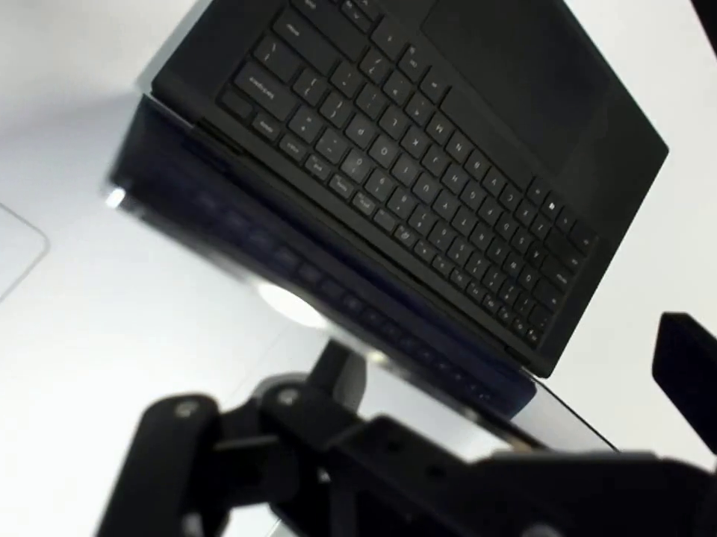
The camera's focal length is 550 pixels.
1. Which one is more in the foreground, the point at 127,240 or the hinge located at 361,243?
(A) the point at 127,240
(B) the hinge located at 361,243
A
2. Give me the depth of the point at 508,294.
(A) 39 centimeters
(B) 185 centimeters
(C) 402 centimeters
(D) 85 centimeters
A
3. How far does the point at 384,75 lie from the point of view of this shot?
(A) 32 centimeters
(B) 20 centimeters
A
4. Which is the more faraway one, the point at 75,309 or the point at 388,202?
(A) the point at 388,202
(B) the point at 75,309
A
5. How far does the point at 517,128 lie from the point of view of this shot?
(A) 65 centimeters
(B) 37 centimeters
B
